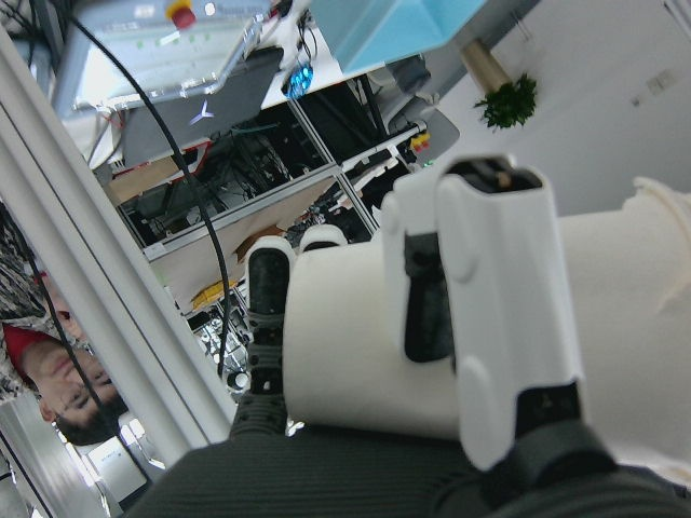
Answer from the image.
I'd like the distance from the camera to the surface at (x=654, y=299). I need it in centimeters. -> Around 10.9 centimeters.
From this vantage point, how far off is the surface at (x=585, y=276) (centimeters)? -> That's 11.4 centimeters.
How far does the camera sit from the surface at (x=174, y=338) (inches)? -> It's 15.3 inches away.
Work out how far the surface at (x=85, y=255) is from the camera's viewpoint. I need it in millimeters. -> 371 millimeters, roughly.
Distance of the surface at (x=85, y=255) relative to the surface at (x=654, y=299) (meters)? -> Around 0.370 meters.
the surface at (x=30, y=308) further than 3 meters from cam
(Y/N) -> N
